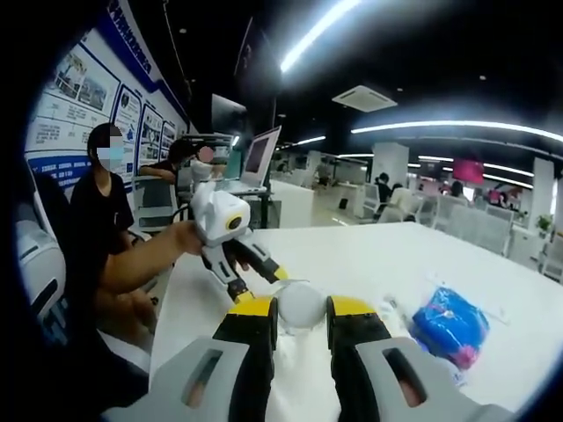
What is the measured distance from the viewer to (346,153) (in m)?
5.254

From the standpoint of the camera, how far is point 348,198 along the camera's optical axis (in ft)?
15.740

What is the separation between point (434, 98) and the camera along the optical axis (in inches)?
84.14

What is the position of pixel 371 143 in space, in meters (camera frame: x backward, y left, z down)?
(-5.182, -2.265, -2.156)

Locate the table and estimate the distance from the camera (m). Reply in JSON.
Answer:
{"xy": [369, 255], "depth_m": 0.509}

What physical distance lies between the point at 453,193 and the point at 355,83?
225.2cm

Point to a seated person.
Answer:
(101, 229)

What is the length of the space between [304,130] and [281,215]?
12.300 feet

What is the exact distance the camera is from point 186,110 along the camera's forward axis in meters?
3.581

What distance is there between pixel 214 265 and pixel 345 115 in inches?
187.29

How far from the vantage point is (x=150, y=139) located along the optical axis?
6.781 ft

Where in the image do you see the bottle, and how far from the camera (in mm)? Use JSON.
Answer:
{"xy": [302, 308], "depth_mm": 104}

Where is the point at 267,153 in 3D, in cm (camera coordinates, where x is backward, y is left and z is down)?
(-67.1, 11.4, -22.6)

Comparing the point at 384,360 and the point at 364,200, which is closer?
the point at 384,360

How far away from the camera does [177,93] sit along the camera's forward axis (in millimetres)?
2598

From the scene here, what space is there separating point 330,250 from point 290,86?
11.926ft

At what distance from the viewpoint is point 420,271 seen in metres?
0.409

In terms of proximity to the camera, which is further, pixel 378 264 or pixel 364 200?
pixel 364 200

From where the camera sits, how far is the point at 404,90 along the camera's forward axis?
2274 millimetres

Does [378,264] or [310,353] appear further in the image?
[378,264]

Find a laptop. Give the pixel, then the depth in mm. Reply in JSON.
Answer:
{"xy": [264, 154], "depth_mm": 701}
